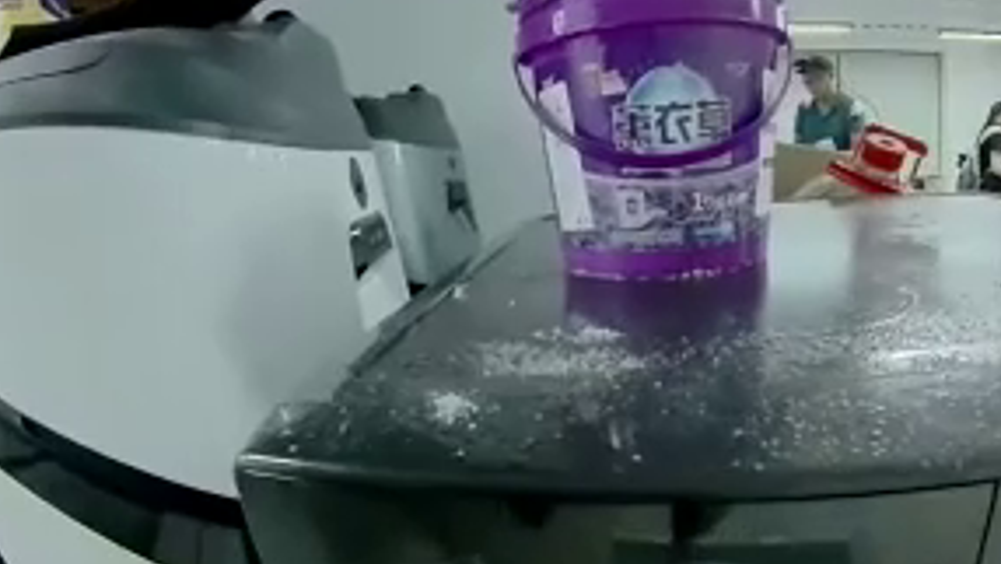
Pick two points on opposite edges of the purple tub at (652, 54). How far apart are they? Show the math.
True size ~ 13.6 cm
Opposite edges: (537, 113), (771, 113)
Size in pixels = 771 - 537 = 234 px
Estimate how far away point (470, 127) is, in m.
1.500
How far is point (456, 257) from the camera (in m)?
1.190
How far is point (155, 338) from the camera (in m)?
0.305
